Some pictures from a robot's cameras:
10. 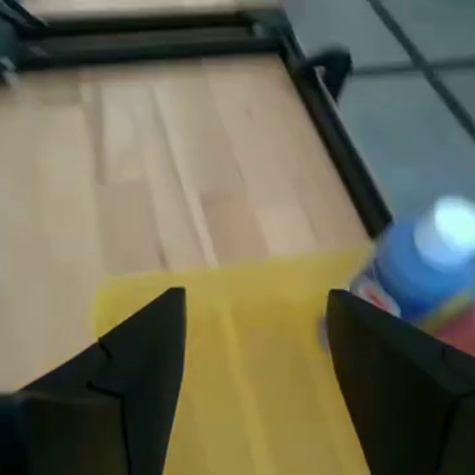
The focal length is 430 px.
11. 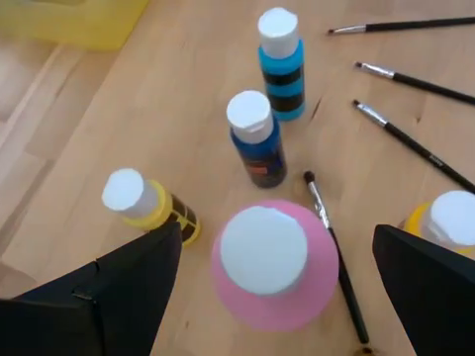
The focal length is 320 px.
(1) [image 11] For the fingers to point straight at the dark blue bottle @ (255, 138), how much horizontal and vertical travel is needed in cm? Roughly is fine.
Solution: Left 0 cm; up 1 cm.
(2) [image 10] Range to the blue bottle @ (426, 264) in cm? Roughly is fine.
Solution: 22 cm.
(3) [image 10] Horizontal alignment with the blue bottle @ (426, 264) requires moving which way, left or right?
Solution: Right.
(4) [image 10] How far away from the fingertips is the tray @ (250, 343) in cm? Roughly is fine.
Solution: 23 cm.
